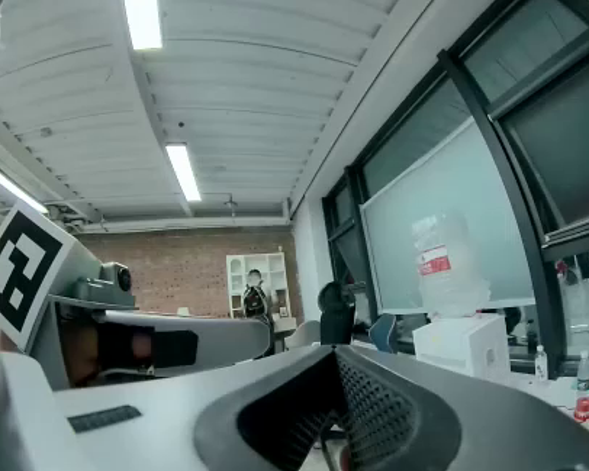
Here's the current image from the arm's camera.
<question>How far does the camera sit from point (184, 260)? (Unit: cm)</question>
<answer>386.6 centimeters.</answer>
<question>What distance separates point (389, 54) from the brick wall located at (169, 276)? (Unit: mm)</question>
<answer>4328 millimeters.</answer>
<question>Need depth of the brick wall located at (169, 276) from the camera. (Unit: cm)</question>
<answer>372.5 centimeters.</answer>
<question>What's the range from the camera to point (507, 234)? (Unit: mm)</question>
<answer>878 millimeters.</answer>
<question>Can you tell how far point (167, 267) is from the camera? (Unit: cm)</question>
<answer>377.3 centimeters.</answer>
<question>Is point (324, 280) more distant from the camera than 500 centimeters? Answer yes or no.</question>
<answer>No.</answer>
